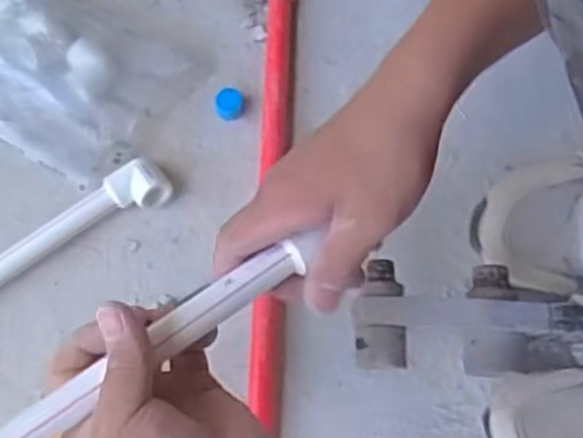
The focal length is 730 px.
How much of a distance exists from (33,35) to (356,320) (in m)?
0.349

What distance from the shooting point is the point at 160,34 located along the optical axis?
2.004 ft

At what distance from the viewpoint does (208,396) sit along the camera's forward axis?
400 millimetres

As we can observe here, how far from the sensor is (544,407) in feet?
1.700

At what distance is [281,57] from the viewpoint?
60.5cm

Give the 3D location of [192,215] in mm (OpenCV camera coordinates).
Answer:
(-82, -4, 596)

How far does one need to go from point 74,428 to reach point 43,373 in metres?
0.207

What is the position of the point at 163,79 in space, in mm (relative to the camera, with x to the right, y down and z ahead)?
(-109, -120, 607)

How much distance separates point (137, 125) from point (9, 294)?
0.168 m

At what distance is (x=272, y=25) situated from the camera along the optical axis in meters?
0.612

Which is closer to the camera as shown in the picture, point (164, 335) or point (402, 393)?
point (164, 335)

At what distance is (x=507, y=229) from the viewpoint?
56.1 centimetres

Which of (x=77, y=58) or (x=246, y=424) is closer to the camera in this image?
(x=246, y=424)

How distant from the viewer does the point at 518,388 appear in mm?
540

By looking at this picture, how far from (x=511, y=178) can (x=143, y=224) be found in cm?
30.6

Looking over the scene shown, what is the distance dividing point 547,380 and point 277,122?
0.917 ft

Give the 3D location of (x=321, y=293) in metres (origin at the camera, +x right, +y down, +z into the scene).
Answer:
(0.016, 0.040, 0.404)

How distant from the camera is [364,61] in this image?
632 mm

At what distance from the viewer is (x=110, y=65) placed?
60.1 cm

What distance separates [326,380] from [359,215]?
23.1 centimetres

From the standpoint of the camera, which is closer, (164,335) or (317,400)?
(164,335)
